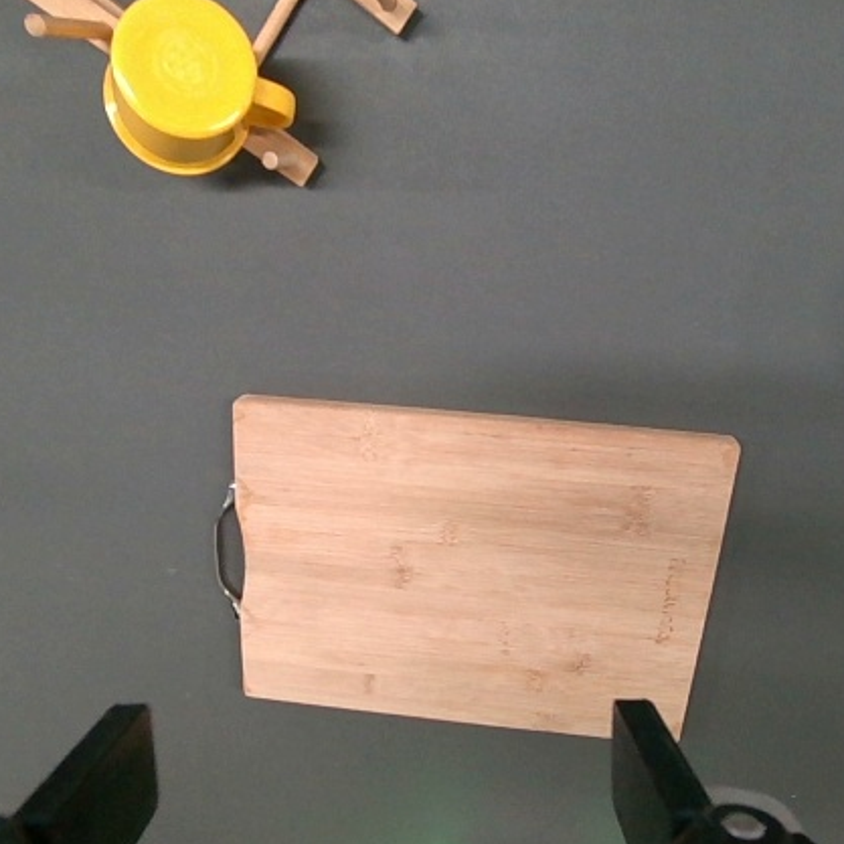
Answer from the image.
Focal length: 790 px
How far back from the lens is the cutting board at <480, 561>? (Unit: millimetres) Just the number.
540
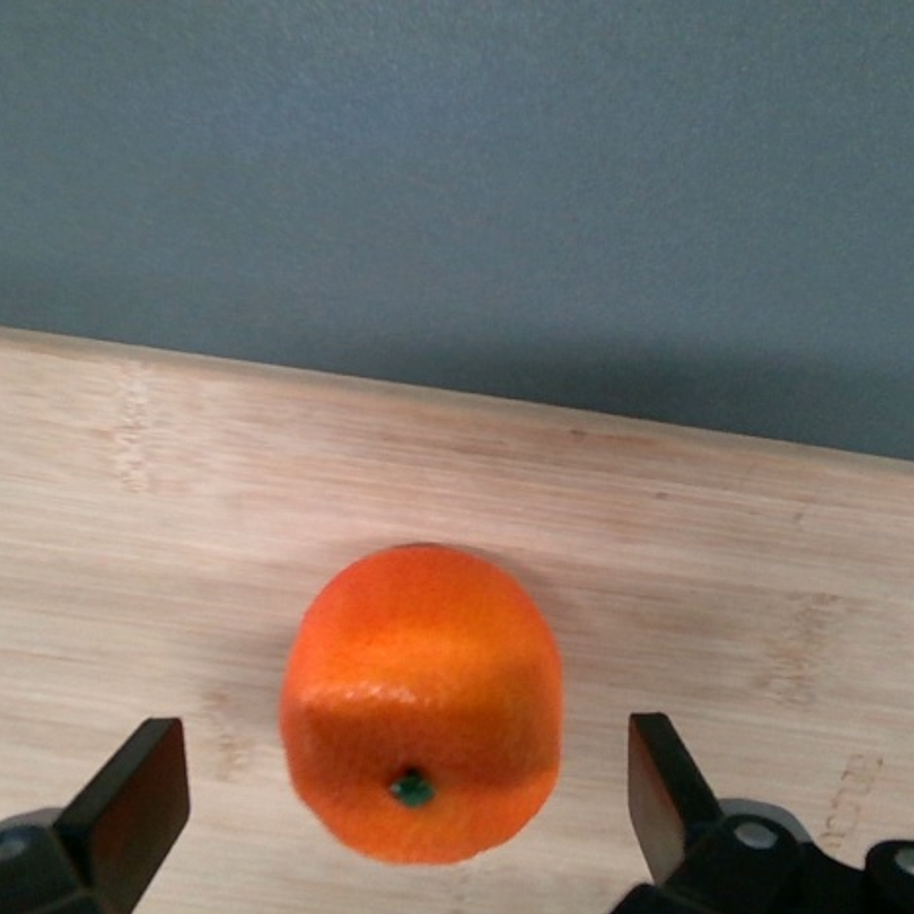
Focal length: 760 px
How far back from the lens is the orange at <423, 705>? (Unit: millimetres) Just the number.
154
